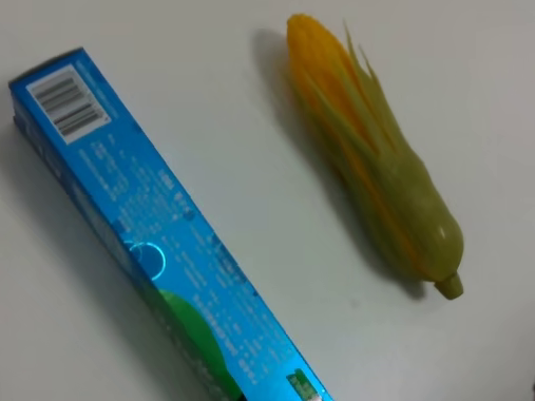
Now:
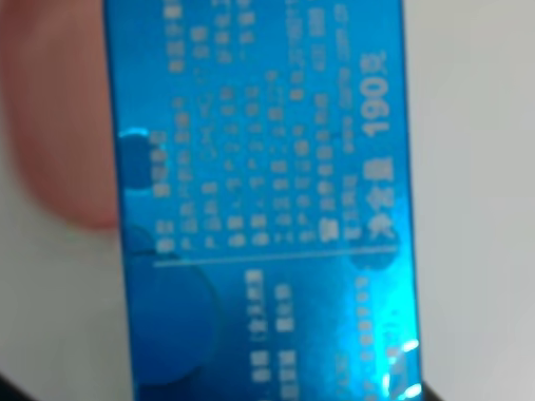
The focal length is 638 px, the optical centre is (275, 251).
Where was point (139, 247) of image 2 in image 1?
moved
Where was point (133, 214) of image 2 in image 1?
moved
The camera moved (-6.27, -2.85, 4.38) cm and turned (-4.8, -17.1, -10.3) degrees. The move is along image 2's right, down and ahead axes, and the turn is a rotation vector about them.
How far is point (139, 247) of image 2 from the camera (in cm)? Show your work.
Match in image 1: it moved, so can't triangulate
Depth ≈ 8.4 cm
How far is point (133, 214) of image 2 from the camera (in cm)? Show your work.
Match in image 1: it moved, so can't triangulate
Depth ≈ 8.4 cm
